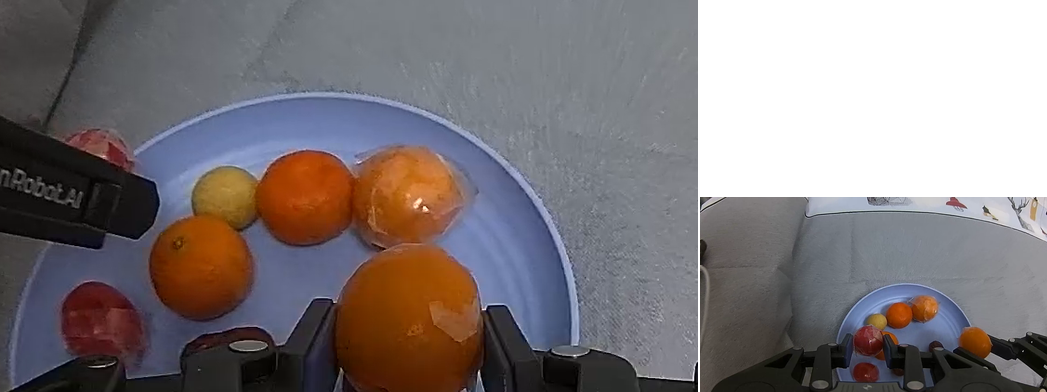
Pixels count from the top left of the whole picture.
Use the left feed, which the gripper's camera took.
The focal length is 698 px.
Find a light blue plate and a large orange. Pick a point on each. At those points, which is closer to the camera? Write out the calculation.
Light blue plate: pixel (530, 222), depth: about 23.9 cm
Large orange: pixel (409, 326), depth: about 12.6 cm
Compare the depths: 12.6 < 23.9
Closer: large orange
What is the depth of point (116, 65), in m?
0.350
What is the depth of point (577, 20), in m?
0.338
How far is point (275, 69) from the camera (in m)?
0.335
